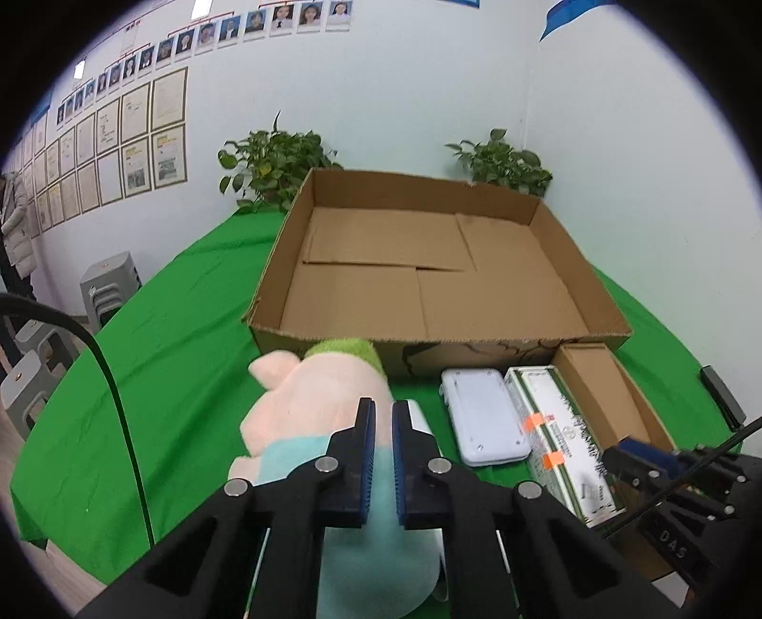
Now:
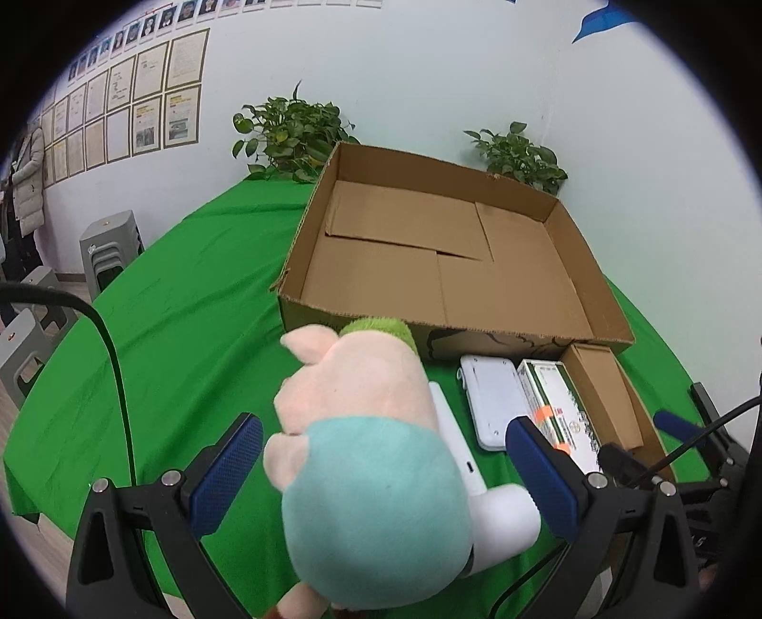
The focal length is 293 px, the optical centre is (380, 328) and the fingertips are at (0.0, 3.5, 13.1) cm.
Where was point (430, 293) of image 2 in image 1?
[411, 310]
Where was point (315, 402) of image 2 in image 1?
[271, 425]
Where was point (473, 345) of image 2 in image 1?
[453, 358]
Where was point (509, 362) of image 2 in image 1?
[495, 371]
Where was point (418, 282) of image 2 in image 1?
[396, 300]
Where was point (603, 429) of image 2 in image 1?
[601, 431]
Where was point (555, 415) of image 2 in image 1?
[545, 423]
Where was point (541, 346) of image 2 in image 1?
[528, 351]
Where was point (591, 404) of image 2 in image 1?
[586, 405]
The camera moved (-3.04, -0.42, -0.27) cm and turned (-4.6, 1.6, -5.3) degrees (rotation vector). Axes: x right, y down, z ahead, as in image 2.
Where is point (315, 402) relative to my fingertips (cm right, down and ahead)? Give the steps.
Match in image 1: (271, 425)
Lens distortion: too large to triangulate
Depth ≈ 14.0 cm
Right of the camera ≈ -3.3 cm
Down from the camera ≈ 3.7 cm
From the fingertips = (right, down, depth) − fingertips = (-3.3, 3.7, 14.0) − (0.0, 3.5, 13.1) = (-3.3, 0.2, 0.9) cm
If I closed now, would that point be between the fingertips? maybe
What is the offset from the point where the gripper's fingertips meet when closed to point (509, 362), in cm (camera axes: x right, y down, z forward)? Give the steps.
Match in image 1: (495, 371)
Lens distortion: too large to triangulate
Depth ≈ 27.3 cm
Right of the camera ≈ 13.0 cm
Down from the camera ≈ 3.4 cm
From the fingertips = (right, down, depth) − fingertips = (13.0, 3.4, 27.3) − (0.0, 3.5, 13.1) = (13.0, -0.1, 14.2) cm
If I closed now, would that point be between the fingertips? no
